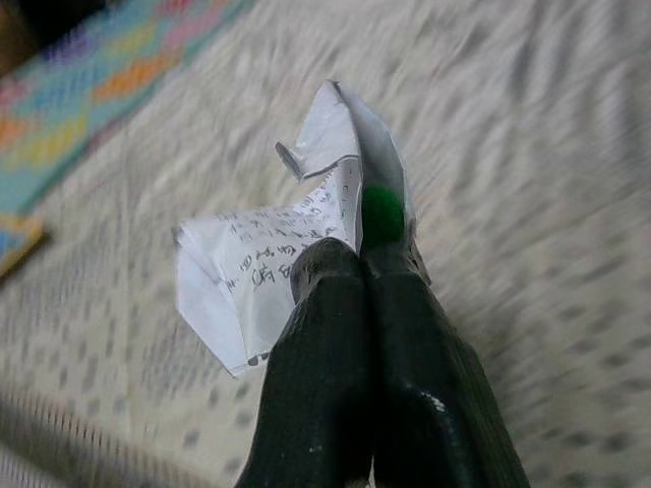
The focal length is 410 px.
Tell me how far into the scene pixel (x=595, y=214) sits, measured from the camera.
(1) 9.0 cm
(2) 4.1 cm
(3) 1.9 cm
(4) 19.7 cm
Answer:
(4) 19.7 cm
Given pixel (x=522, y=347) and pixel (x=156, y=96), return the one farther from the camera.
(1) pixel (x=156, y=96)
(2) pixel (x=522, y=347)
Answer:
(1) pixel (x=156, y=96)
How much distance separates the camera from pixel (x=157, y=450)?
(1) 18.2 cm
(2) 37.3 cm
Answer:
(1) 18.2 cm
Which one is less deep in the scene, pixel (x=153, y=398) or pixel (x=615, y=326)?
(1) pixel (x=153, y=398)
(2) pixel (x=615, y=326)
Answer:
(2) pixel (x=615, y=326)
